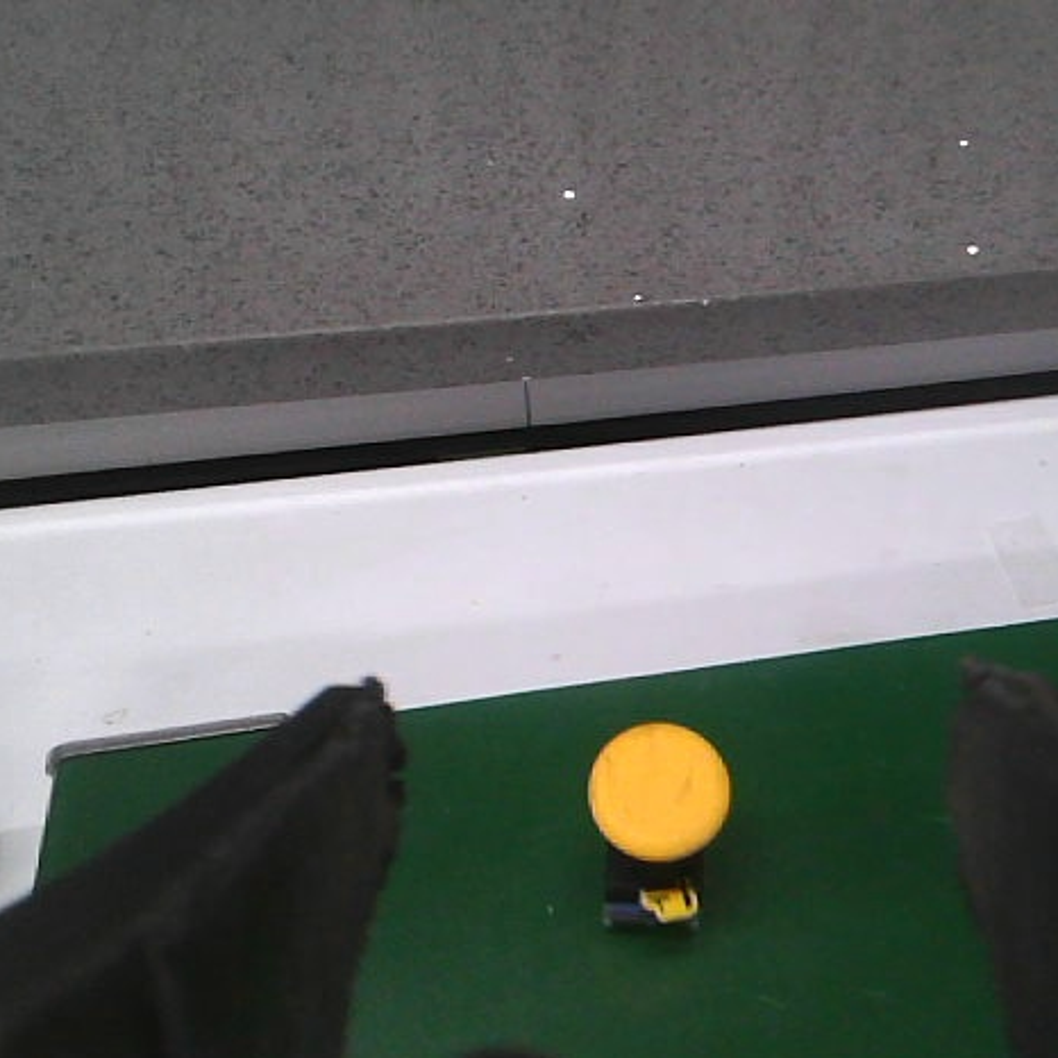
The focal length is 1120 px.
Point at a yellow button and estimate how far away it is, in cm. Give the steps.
Position in the image: (659, 793)
Opposite edges: (596, 760), (722, 823)
Apparent span = √((722 − 596)² + (823 − 760)²) = 141 px
Physical span ≈ 3.9 cm
Distance from the camera = focal length × physical span / apparent span = 1120 × 3.9 / 141 = 31.0 cm
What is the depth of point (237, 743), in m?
0.382
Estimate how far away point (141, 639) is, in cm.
48.3
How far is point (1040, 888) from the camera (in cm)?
9.4
